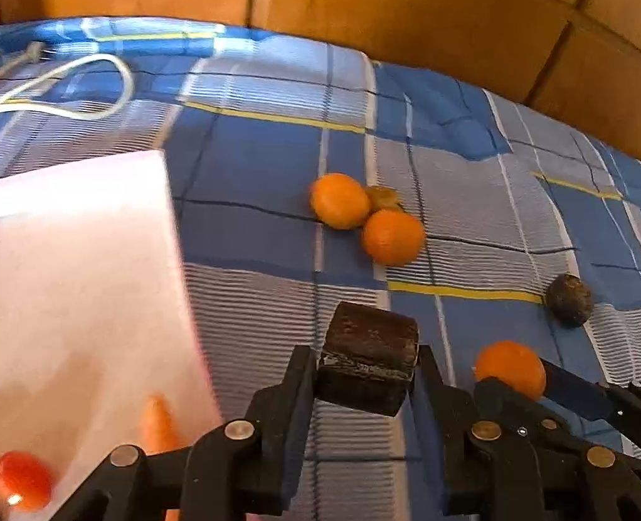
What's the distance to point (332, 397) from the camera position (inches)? 4.5in
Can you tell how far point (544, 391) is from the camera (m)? 0.179m
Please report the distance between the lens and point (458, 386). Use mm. 204mm
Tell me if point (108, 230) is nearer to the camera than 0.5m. yes
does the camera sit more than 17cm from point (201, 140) yes
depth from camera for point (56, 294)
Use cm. 18.5cm
